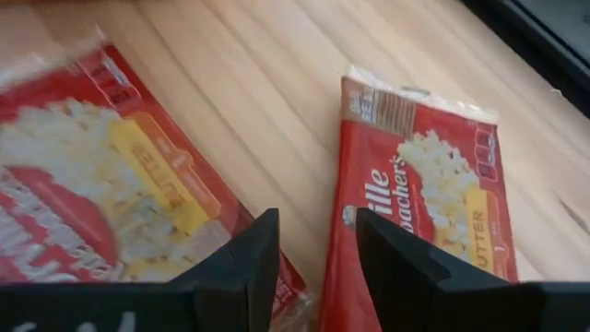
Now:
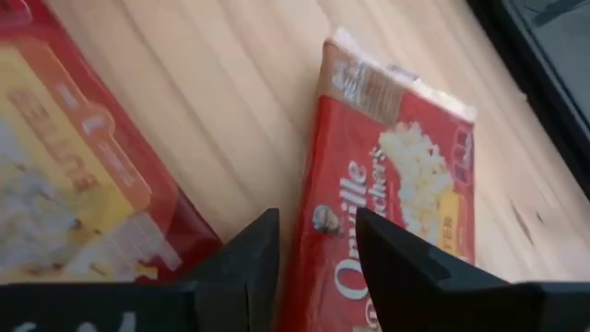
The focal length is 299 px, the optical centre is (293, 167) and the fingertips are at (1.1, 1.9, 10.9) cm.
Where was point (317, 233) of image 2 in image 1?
[347, 229]
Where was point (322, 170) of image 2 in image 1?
[347, 178]
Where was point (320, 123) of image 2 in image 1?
[343, 141]
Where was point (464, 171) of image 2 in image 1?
[489, 169]
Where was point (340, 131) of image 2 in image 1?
[361, 146]
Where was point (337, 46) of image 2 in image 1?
[352, 80]
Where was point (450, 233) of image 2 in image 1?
[481, 226]
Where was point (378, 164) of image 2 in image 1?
[399, 169]
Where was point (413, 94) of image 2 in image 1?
[426, 107]
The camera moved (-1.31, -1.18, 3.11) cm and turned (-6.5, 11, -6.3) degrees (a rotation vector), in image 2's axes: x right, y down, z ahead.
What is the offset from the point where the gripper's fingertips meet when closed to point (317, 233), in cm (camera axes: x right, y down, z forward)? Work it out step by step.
Same point in image 1: (347, 229)
Lens distortion: small
Without the rotation = (347, 229) rotated by (6.5, -11, 6.3) degrees = (284, 196)
Shift in y = 196 - 233 = -37 px
Pixels from centre = 196 - 167 = 29 px
Depth = (focal length * move down - pixels from centre * move ahead) / shift = (299 * (-1.18) - 29 * 3.11) / (-37) = (-352.82 - 90.19) / (-37) = -443.01 / (-37) = 12.0 cm
Right of the camera = (x - centre x) * depth / focal length = (317 - 293) * 12.0 / 299 = 1.0 cm
Down from the camera = (y - centre y) * depth / focal length = (233 - 167) * 12.0 / 299 = 2.6 cm
Offset = (right, down, depth) - fingertips = (1.0, 2.6, 12.0) - (1.1, 1.9, 10.9) = (-0.1, 0.7, 1.1) cm
Would the fingertips close on that exact spot? maybe
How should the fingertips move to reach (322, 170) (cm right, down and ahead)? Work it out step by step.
Same point in image 1: (347, 178)
Lens distortion: small
Without the rotation = (347, 178) rotated by (6.5, -11, 6.3) degrees = (289, 147)
Shift in x = 289 - 322 = -33 px
Pixels from centre = 289 - 293 = -4 px
Depth = (focal length * move right - pixels from centre * move ahead) / shift = (299 * (-1.31) - (-4) * 3.11) / (-33) = (-391.69 - (-12.44)) / (-33) = -379.25 / (-33) = 11.5 cm
Right of the camera = (x - centre x) * depth / focal length = (322 - 293) * 11.5 / 299 = 1.1 cm
Down from the camera = (y - centre y) * depth / focal length = (170 - 167) * 11.5 / 299 = 0.1 cm
Offset = (right, down, depth) - fingertips = (1.1, 0.1, 11.5) - (1.1, 1.9, 10.9) = (0.0, -1.8, 0.6) cm
Would the fingertips close on that exact spot? maybe
